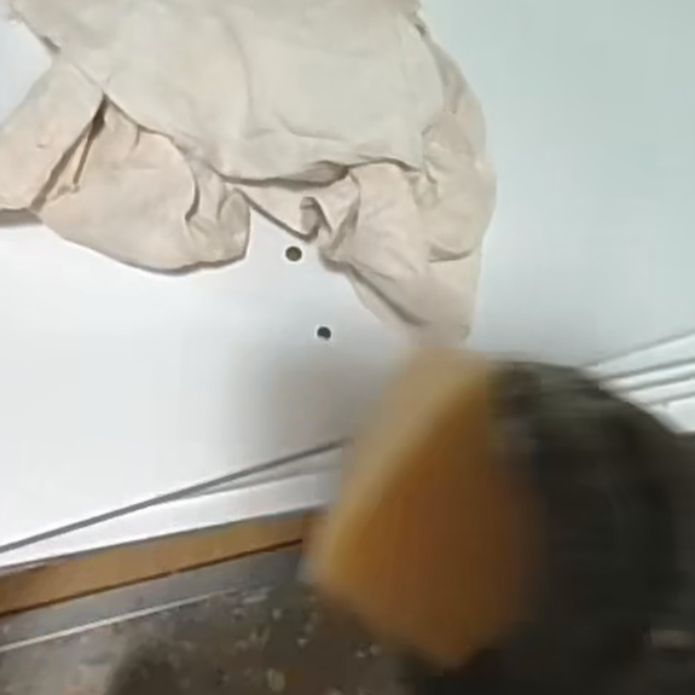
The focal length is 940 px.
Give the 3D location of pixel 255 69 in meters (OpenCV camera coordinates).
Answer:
(-0.031, -0.094, 0.308)

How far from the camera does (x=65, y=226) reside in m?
0.314

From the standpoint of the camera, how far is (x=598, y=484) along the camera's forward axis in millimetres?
242

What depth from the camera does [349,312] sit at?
34.0cm

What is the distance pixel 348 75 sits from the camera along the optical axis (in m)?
0.298

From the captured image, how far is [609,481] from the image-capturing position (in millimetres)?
242

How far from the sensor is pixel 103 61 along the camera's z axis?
0.995ft

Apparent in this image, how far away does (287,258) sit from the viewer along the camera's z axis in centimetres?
34.7

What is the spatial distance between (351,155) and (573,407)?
0.101 meters

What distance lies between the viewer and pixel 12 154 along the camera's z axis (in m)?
0.305

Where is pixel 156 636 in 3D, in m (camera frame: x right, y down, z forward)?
(-0.234, 0.338, 1.169)

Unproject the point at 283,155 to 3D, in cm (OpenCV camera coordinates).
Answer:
(-2.2, -6.4, 30.5)

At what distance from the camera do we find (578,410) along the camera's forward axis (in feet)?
0.827
